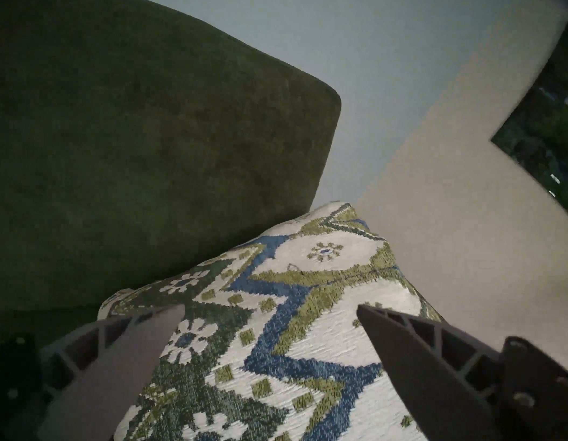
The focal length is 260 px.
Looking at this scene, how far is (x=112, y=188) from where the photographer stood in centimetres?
30.3

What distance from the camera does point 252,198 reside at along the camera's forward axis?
44.7cm

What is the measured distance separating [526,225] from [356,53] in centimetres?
97.3

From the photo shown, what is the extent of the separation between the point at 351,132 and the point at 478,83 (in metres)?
0.677

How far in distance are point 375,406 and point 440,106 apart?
1.472 metres

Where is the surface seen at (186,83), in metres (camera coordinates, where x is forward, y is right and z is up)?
(0.323, -0.124, 0.178)

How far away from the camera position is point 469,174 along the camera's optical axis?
3.777 ft

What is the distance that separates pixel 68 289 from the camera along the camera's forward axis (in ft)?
1.032

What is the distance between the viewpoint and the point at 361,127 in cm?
114.0

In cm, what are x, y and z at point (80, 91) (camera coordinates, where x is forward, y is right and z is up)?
(24.7, -22.2, 14.5)

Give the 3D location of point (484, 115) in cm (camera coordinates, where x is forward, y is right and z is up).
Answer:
(109.8, 92.1, 48.9)

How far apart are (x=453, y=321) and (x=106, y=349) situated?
4.844ft

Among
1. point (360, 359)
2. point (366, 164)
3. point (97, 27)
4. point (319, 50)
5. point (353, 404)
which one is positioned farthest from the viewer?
point (366, 164)

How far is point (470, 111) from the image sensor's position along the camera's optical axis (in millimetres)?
1141

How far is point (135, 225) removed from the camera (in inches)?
13.32

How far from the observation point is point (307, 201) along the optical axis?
0.556 meters

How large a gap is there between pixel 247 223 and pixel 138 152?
0.212m

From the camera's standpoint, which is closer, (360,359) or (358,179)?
(360,359)

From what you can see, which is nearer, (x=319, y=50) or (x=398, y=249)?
(x=319, y=50)

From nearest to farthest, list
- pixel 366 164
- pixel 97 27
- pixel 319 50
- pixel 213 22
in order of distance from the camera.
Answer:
pixel 97 27 < pixel 213 22 < pixel 319 50 < pixel 366 164

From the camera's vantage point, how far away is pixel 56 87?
22.9cm

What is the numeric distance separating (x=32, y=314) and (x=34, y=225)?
155 mm

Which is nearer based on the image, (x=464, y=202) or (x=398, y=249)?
(x=464, y=202)
